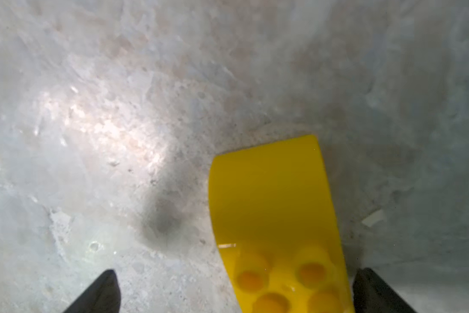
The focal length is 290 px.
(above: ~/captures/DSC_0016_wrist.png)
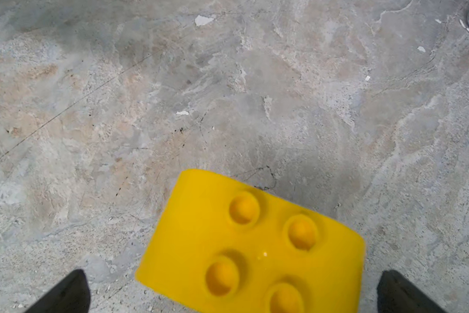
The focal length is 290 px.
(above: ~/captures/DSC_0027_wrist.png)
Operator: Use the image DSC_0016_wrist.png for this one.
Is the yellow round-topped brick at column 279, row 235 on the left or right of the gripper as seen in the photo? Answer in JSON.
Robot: {"value": "right"}
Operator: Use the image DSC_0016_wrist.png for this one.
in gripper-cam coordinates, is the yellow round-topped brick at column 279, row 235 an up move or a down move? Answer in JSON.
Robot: {"value": "up"}
